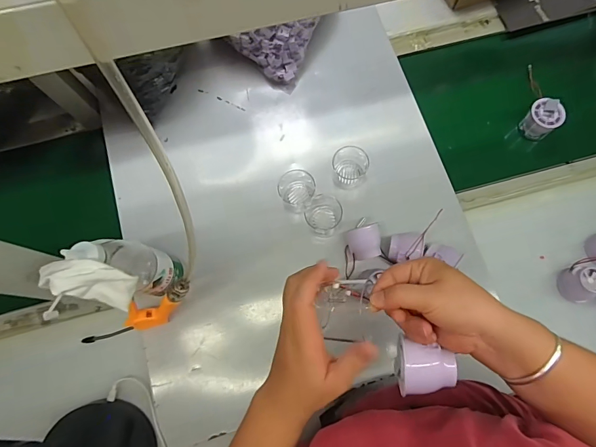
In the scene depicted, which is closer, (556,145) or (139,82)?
(139,82)

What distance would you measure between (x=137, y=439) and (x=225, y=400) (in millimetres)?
142

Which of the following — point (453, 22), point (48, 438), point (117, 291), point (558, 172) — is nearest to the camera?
point (117, 291)

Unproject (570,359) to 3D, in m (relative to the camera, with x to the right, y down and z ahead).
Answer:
(0.237, 0.118, 0.307)

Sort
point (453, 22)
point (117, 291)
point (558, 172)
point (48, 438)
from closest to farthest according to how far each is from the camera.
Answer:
point (117, 291)
point (48, 438)
point (558, 172)
point (453, 22)

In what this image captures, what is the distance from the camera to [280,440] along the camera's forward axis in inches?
12.98

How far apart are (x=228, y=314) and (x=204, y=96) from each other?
0.397 meters

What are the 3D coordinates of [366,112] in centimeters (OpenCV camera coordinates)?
(12.4, -20.0, 66.2)

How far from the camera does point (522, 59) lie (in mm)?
700

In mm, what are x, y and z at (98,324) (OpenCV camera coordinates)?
(-325, 166, 635)

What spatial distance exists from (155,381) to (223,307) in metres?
0.145

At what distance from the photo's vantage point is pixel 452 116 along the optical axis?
2.472 ft

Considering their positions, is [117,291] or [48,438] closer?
[117,291]

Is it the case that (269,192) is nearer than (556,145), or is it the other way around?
(269,192)

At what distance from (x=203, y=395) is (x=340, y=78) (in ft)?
1.914

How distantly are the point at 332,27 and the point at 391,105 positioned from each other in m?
0.193

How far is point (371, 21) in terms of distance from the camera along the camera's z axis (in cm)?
71.0

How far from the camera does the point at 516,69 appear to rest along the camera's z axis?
708mm

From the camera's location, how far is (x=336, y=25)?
70.3 centimetres

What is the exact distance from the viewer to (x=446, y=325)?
1.032 ft

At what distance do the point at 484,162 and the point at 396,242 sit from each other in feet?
1.109

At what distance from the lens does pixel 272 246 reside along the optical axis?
2.056ft

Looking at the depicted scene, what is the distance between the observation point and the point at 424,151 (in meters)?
0.629
